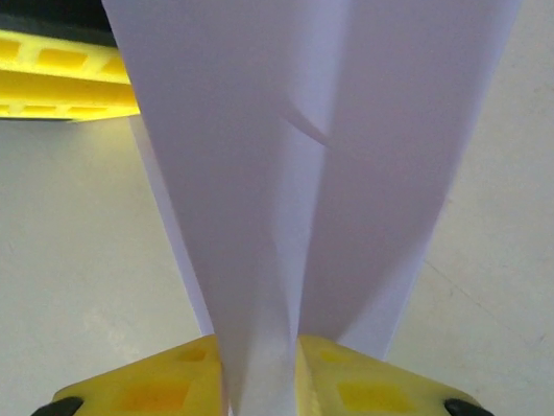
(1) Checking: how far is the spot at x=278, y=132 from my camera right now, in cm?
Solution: It's roughly 10.7 cm from the lens.
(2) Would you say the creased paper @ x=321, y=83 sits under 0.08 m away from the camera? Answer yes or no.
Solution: No.
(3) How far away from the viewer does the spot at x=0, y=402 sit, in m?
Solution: 0.115 m or so.
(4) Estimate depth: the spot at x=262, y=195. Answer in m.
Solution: About 0.106 m from the camera.
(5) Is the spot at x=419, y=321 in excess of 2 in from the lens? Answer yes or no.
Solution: Yes.
